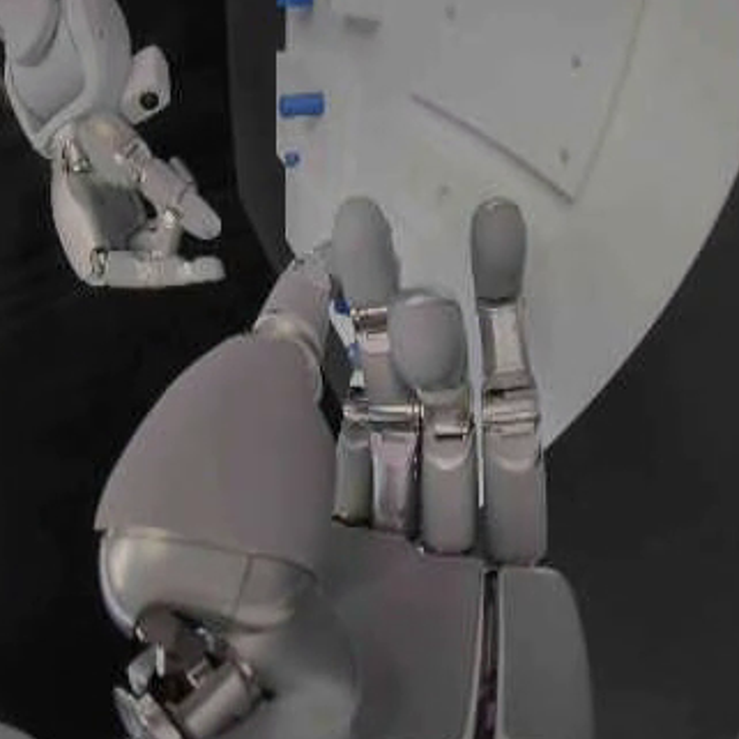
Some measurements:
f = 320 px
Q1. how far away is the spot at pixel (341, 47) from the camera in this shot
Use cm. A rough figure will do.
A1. 18 cm or so.

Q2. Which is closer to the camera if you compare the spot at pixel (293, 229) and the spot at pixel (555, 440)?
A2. The spot at pixel (555, 440) is closer to the camera.

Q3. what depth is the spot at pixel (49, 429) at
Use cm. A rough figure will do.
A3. Depth: 60 cm.

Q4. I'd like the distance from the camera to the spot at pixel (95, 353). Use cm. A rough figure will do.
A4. 74 cm or so.

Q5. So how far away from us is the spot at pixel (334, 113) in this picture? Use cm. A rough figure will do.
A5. Somewhere near 21 cm.

